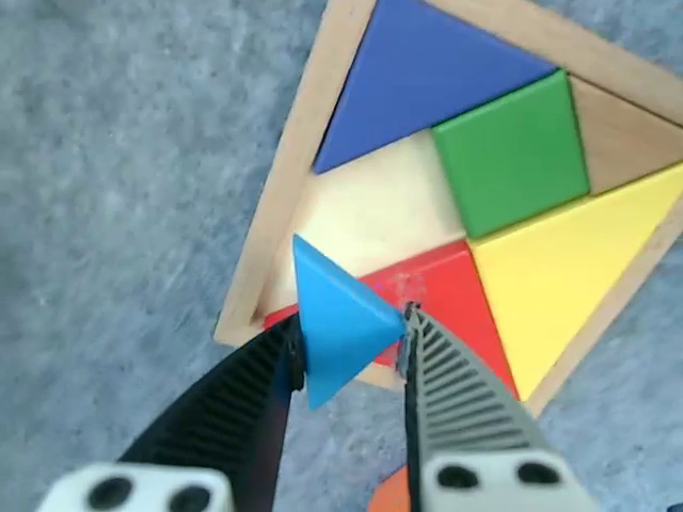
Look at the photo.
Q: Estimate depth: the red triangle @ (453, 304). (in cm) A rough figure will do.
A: 15 cm
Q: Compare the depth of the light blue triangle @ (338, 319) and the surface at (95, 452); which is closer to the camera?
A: the light blue triangle @ (338, 319)
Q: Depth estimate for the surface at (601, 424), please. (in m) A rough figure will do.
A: 0.19 m
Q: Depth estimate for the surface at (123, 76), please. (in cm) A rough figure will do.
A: 13 cm
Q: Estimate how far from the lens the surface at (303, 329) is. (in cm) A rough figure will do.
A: 12 cm
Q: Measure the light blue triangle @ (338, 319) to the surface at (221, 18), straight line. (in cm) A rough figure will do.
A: 8 cm
